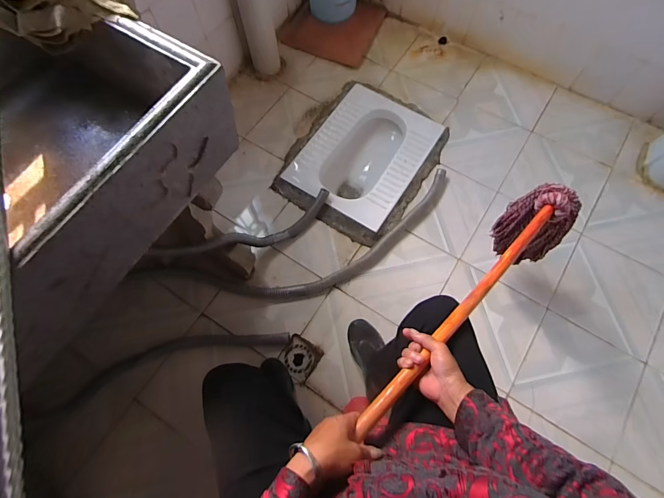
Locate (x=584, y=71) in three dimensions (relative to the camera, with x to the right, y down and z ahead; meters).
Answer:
(0.946, -0.664, 1.389)

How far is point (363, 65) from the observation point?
1524 mm

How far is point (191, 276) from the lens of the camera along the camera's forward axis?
3.892 feet

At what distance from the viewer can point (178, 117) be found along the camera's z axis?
54.1 centimetres

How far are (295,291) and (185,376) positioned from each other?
1.399ft

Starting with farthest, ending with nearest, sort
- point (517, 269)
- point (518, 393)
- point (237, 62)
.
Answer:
point (237, 62)
point (517, 269)
point (518, 393)

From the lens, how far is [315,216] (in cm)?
128.8

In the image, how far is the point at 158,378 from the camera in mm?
1136

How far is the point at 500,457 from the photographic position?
471 millimetres

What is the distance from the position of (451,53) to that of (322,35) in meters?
0.555

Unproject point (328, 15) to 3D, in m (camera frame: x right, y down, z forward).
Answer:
(-0.016, -0.975, 1.548)

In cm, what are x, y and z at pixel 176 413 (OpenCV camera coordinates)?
(-46.9, 49.5, 111.8)

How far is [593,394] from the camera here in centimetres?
108.3

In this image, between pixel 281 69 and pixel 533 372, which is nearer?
pixel 533 372

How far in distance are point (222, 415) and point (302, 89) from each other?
1.273m

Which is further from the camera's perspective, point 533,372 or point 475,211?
point 475,211

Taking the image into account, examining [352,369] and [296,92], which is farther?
[296,92]

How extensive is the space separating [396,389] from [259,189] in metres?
0.965

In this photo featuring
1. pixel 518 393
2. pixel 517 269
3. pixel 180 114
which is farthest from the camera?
pixel 517 269

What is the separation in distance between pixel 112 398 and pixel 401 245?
39.39 inches

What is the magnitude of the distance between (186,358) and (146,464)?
298mm

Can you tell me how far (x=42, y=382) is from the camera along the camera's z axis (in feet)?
3.217

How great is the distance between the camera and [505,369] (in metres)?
1.108
